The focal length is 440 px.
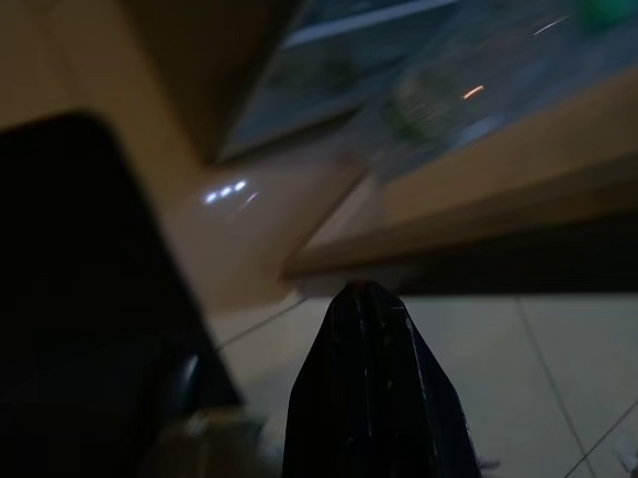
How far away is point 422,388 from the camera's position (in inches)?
2.79

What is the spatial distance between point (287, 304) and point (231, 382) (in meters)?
0.145

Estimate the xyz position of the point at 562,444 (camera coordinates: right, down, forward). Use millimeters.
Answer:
(502, 423, 873)

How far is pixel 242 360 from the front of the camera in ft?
2.146

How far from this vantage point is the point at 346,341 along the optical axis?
80 millimetres

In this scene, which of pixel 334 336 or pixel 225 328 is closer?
pixel 334 336

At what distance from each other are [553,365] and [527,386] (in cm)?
8.9

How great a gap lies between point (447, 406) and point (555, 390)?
98.0 cm

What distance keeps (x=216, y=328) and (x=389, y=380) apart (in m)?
0.611

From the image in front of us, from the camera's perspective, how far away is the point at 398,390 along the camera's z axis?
7.1 cm

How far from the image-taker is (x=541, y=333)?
2.910 feet

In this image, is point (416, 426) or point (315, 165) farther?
point (315, 165)

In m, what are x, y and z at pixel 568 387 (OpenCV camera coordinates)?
(0.528, 0.314, 0.899)

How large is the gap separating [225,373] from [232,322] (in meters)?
0.074

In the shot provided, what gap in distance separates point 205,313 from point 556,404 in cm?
73.4

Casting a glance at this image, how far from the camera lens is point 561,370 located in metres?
0.896

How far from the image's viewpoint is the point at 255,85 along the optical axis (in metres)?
0.431

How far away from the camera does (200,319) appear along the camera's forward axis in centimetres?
64.6

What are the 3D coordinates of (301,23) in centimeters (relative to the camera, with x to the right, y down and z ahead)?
(-1.4, -17.1, 34.7)

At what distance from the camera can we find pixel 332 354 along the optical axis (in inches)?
3.05

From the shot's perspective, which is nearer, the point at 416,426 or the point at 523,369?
the point at 416,426
